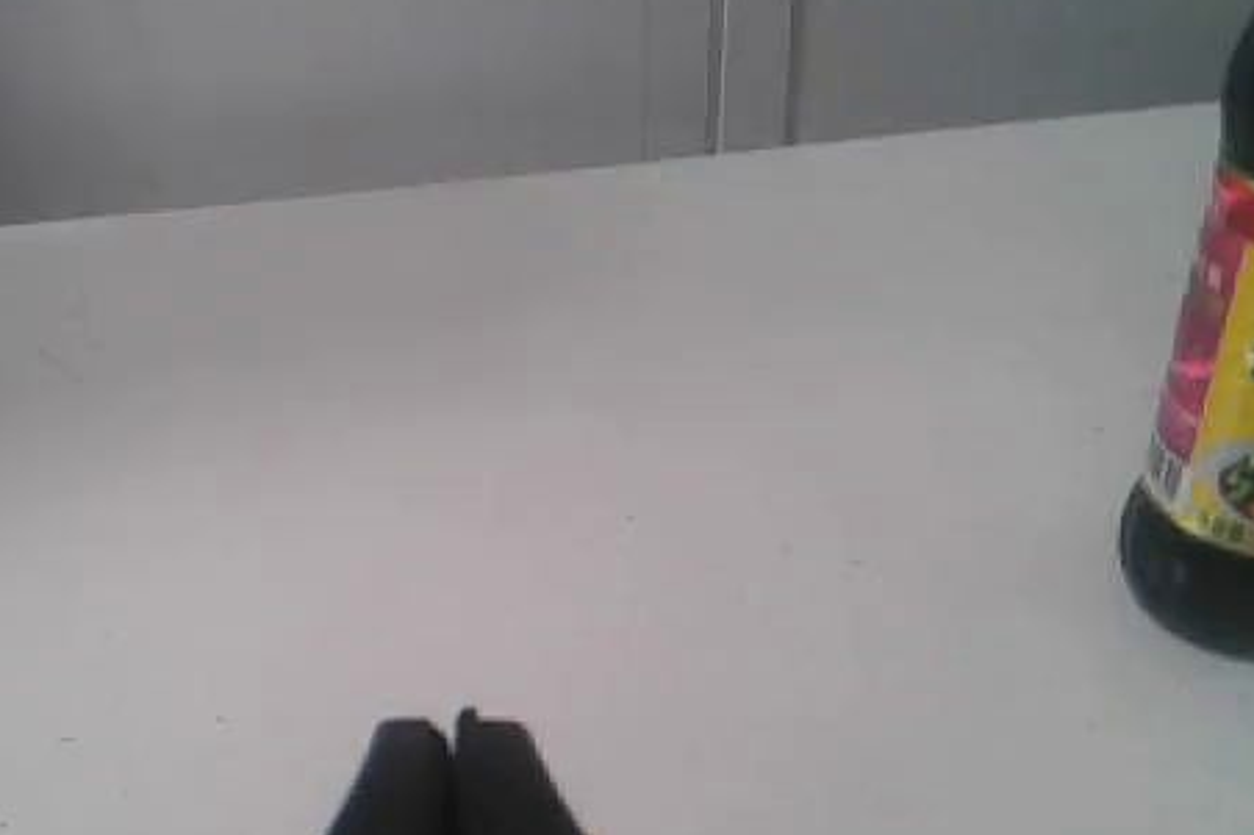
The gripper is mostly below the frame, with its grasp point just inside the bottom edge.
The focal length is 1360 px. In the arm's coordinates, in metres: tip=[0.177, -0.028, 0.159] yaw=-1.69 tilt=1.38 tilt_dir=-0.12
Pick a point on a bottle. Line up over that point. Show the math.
Bottle: pixel (1247, 378)
Going straight down, the gripper lands: below the image
Gap right in the image ~ 0.192 m
Gap up in the image ~ 0.207 m
Image right, in the arm's axes = (cos(yaw), sin(yaw)) = (cos(-1.69), sin(-1.69)) = (-0.119, -0.993)
Image up, in the arm's axes = (-sin(yaw), cos(yaw)) = (0.993, -0.119)
Move = gap right * image right + gap up * image up = 0.192 * (-0.119, -0.993) + 0.207 * (0.993, -0.119) = (0.183, -0.215) m
New position = tip + move = (0.177, -0.028) + (0.183, -0.215) = (0.360, -0.243) m
Length of the move = sqrt(0.183**2 + (-0.215)**2) = 0.282 m
Lined up before the move (within 0.02 m)? 0.282 >= 0.02, so no
